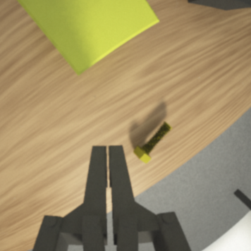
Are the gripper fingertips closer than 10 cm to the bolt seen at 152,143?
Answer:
Yes.
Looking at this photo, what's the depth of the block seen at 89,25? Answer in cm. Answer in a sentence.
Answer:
The camera sees the block seen at 89,25 at a depth of 7.5 cm.
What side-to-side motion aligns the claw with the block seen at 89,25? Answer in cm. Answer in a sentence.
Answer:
Compared with the fingertips, the block seen at 89,25 sits off to the side by 0.8 cm to the left.
